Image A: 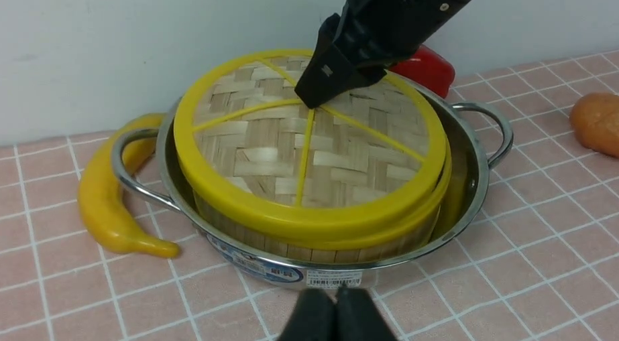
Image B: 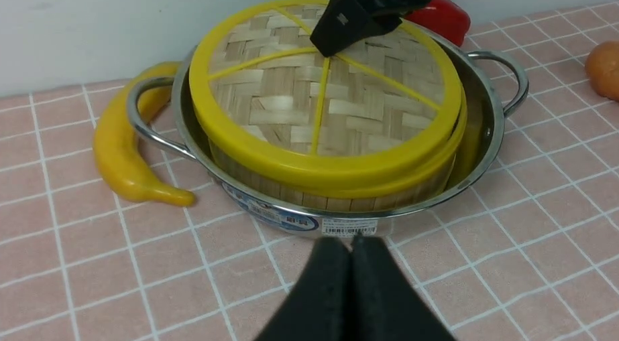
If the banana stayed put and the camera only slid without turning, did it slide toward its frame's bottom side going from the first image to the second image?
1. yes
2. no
1.
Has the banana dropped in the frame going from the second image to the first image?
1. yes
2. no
1.
